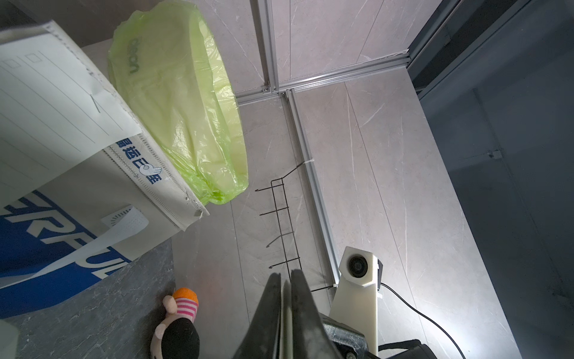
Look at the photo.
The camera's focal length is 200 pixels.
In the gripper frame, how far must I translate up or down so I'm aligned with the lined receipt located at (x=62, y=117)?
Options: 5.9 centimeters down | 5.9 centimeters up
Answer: 5.9 centimeters up
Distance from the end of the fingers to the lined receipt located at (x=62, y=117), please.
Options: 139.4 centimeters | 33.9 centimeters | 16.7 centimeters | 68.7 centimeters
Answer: 16.7 centimeters
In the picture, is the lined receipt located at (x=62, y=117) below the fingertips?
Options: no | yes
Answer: no
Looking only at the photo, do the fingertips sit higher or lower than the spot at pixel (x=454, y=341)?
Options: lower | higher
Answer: higher
